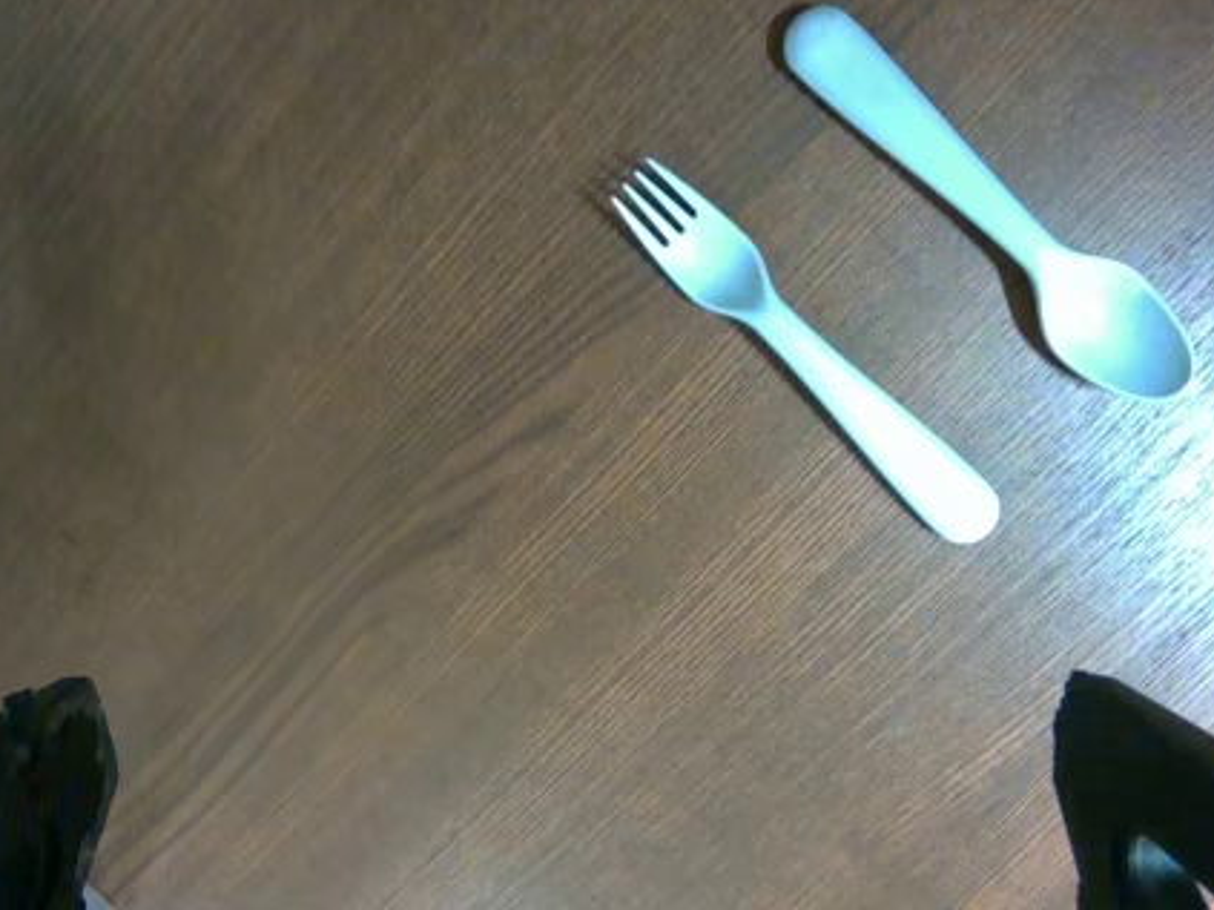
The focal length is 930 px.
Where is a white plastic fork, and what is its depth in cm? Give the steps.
Position in the image: (704, 254)
Edge pixels: (628, 177), (985, 535)
Size in the image = √((985 − 628)² + (535 − 177)²) = 506 px
Real size ≈ 16.1 cm
Distance from the camera = focal length × real size ÷ size in the image = 930 × 16.1 ÷ 506 = 29.6 cm
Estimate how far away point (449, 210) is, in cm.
30.2
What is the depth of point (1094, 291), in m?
0.282
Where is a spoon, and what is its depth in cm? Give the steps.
Position in the image: (1114, 331)
Edge pixels: (799, 15), (1174, 391)
Size in the image = √((1174 − 799)² + (391 − 15)²) = 531 px
Real size ≈ 16.1 cm
Distance from the camera = focal length × real size ÷ size in the image = 930 × 16.1 ÷ 531 = 28.2 cm
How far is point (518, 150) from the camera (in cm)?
29.7
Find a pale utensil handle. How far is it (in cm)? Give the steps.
Position in the image: (934, 480)
Edge pixels: (764, 311), (985, 532)
Size in the image = √((985 − 764)² + (532 − 311)²) = 313 px
Real size ≈ 10.0 cm
Distance from the camera = focal length × real size ÷ size in the image = 930 × 10.0 ÷ 313 = 29.7 cm
